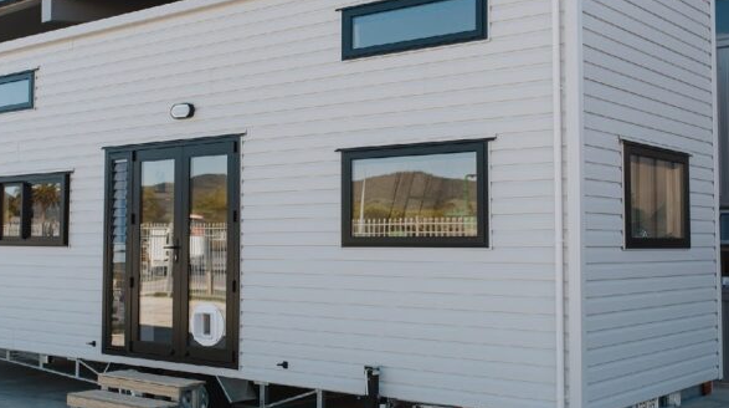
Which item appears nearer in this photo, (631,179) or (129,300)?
(631,179)

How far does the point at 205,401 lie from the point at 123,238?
1643 millimetres

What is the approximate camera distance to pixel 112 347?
820cm

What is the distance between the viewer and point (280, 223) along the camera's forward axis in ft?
23.5

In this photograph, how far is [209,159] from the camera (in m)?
7.67

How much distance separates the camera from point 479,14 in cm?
621

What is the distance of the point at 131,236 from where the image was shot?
26.8 feet

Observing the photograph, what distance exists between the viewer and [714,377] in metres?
7.25

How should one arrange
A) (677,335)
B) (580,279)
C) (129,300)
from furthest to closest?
(129,300), (677,335), (580,279)

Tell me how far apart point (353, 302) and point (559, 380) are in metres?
1.61

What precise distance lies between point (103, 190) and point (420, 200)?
3282 millimetres

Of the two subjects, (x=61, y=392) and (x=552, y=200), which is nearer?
(x=552, y=200)

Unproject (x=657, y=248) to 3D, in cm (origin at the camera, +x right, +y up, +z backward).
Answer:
(199, -30, -667)

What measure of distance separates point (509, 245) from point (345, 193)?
51.7 inches

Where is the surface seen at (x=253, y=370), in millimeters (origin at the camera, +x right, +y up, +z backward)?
(-829, -1241, -7238)

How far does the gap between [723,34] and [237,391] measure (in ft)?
19.1

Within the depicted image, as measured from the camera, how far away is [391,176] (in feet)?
21.7

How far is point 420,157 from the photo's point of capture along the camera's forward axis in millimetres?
6459

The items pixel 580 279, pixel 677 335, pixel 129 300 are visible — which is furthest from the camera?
pixel 129 300

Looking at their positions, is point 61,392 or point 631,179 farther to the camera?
point 61,392

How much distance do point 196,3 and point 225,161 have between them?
4.31 ft

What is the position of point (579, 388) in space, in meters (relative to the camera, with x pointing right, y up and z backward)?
(1.23, -1.06, -5.64)

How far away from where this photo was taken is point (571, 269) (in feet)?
18.8
